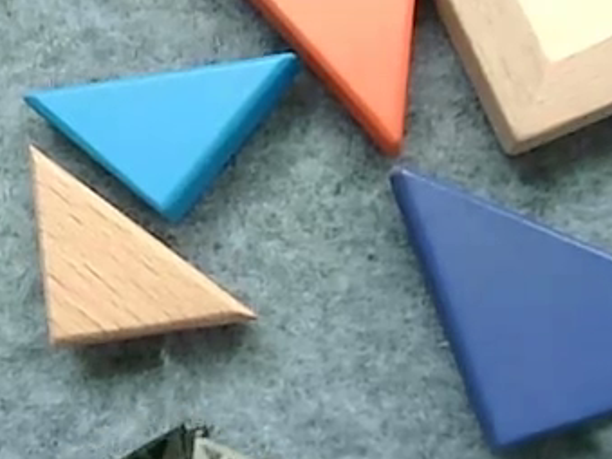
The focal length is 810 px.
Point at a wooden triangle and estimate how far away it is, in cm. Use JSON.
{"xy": [109, 261], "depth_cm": 13.4}
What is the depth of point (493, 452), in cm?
13.1
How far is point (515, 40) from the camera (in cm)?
12.8
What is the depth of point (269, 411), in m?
0.138
